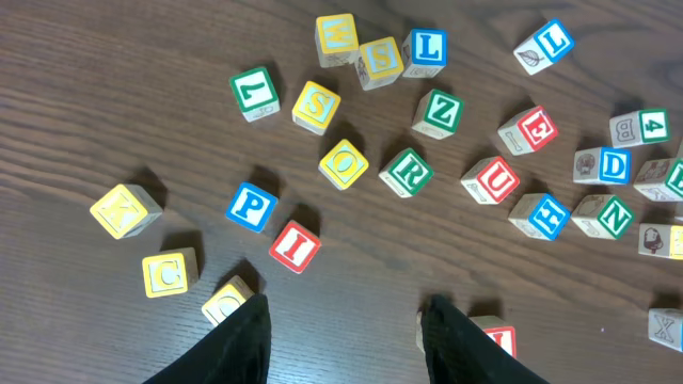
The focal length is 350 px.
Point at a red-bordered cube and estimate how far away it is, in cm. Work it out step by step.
Position in the image: (295, 246)
Edge pixels: (283, 264), (307, 230)
Span in the image = √((307 - 283)² + (264 - 230)²) = 42 px
True span ≈ 3.2 cm
Distance = focal length · true span / span in the image = 350 · 3.2 / 42 = 26.7 cm
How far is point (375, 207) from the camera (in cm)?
30.6
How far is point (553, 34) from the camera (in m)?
0.30
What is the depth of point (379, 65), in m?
0.28
